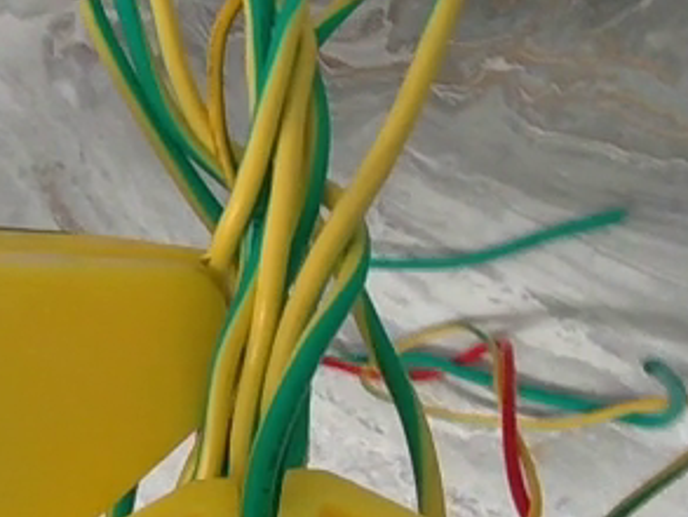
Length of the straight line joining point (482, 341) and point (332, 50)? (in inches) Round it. 4 in.
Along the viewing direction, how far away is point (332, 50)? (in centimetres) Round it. 27 cm.
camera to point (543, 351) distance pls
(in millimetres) 214 mm.
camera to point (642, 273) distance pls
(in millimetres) 200 mm.
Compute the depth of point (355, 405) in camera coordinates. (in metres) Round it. 0.25 m.
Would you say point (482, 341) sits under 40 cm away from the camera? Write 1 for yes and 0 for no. 1
